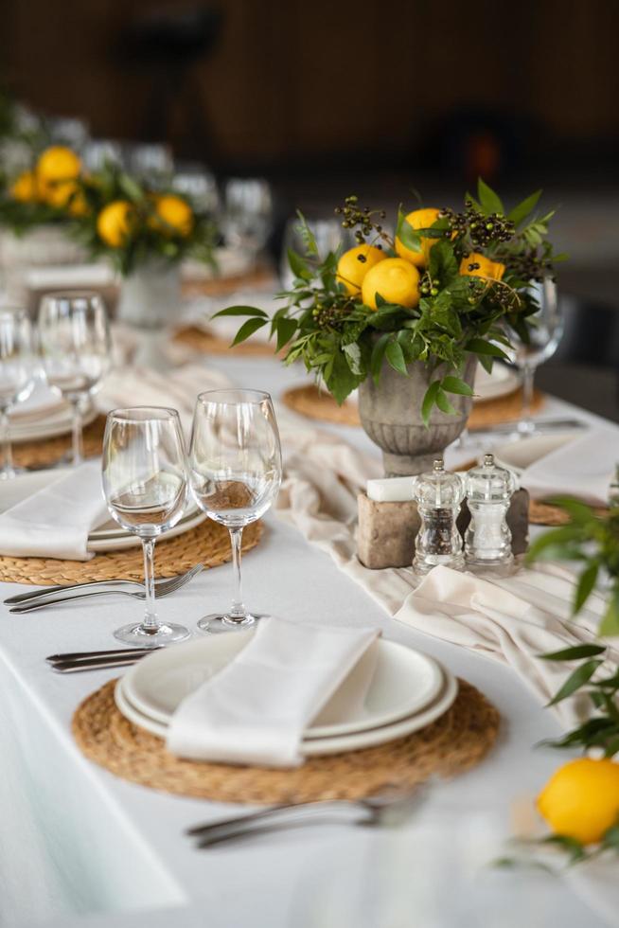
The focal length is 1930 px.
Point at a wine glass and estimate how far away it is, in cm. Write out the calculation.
Pixel: (235, 475)
Edge pixels: (231, 629), (237, 390)
Size in the image = sqrt((237 - 231)**2 + (629 - 390)**2) = 239 px
Real size ~ 23.8 cm
Depth = focal length * real size / size in the image = 1930 * 23.8 / 239 = 192.2 cm
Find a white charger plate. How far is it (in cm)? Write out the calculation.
Pixel: (336, 740)
Edge pixels: (134, 723), (447, 709)
Size in the image = sqrt((447 - 134)**2 + (723 - 709)**2) = 313 px
Real size ~ 26.6 cm
Depth = focal length * real size / size in the image = 1930 * 26.6 / 313 = 164.0 cm
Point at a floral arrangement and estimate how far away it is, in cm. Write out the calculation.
Pixel: (412, 293)
Edge pixels: (236, 341), (562, 256)
Size in the image = sqrt((562 - 236)**2 + (341 - 256)**2) = 337 px
Real size ~ 37.9 cm
Depth = focal length * real size / size in the image = 1930 * 37.9 / 337 = 217.1 cm
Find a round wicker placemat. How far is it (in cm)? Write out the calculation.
Pixel: (300, 782)
Edge pixels: (92, 759), (489, 748)
Size in the image = sqrt((489 - 92)**2 + (759 - 748)**2) = 397 px
Real size ~ 33.6 cm
Depth = focal length * real size / size in the image = 1930 * 33.6 / 397 = 163.3 cm
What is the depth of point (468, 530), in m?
2.127
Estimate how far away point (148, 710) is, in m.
1.674
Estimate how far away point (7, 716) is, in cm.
189.3
